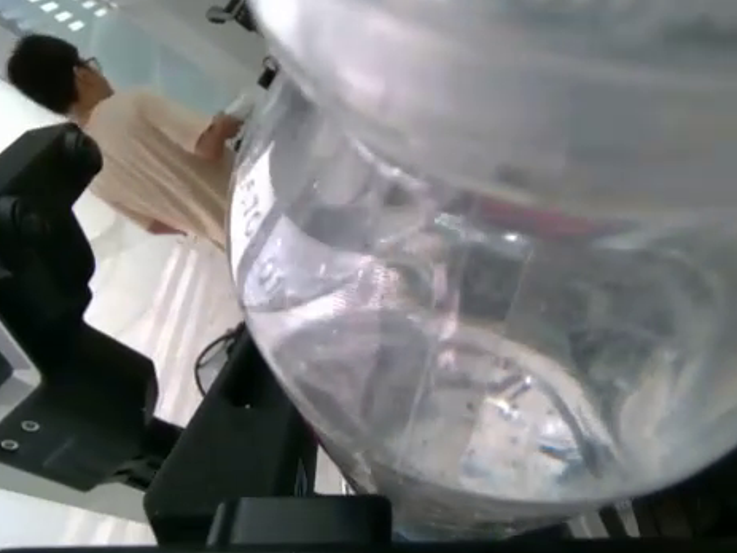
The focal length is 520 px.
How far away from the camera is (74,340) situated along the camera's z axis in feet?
0.949

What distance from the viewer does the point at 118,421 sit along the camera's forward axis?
310mm

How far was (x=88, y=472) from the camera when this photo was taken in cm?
32.2

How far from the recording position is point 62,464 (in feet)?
1.029

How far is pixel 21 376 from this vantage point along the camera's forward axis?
0.269 meters

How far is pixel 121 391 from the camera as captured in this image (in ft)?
1.020

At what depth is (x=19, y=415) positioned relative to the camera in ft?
0.926
